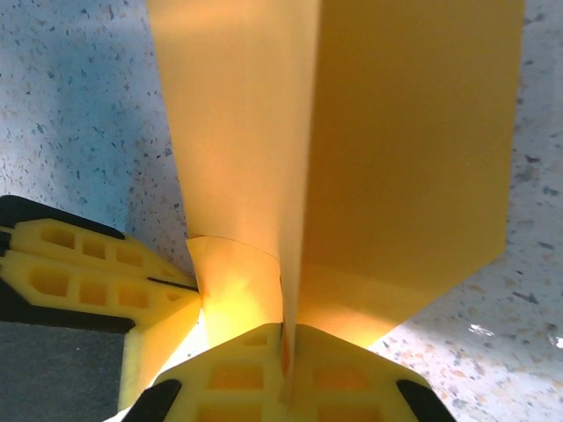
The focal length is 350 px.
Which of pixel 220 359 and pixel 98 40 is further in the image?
pixel 98 40

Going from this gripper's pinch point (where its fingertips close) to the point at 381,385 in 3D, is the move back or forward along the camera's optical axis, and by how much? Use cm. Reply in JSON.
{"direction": "back", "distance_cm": 3.2}

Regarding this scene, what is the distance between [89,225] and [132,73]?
57 millimetres

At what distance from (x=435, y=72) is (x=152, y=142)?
0.097 metres

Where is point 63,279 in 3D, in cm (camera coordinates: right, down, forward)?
(-6.2, 1.8, 9.6)

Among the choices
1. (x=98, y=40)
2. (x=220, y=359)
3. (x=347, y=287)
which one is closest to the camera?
(x=220, y=359)

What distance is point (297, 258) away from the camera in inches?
4.13

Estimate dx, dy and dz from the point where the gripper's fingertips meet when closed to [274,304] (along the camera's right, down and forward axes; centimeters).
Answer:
(-0.4, -0.4, 2.4)

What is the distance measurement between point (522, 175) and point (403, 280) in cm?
3.9

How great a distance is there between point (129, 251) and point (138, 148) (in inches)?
1.54

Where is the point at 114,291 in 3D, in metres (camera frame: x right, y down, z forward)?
(-0.051, 0.023, 0.103)

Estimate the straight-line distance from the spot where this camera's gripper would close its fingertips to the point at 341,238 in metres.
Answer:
0.032

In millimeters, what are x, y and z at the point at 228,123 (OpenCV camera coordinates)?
(-17, -29, 108)

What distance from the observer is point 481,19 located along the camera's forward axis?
0.240 feet

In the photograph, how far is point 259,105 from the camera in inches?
4.01

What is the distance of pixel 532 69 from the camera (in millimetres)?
73

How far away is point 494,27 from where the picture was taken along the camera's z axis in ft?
0.240

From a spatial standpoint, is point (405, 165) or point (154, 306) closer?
point (405, 165)

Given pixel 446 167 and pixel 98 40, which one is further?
pixel 98 40

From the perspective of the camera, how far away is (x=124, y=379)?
0.329 ft

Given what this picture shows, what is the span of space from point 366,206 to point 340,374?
1.70 inches

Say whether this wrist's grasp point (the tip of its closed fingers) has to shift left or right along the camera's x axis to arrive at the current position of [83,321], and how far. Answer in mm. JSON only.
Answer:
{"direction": "left", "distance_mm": 53}

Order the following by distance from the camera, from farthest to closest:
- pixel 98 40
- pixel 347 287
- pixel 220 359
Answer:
1. pixel 98 40
2. pixel 347 287
3. pixel 220 359

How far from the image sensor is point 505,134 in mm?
78

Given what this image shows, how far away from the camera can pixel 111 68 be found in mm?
127

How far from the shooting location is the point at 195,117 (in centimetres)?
11.4

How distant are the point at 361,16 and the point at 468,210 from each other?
0.175 ft
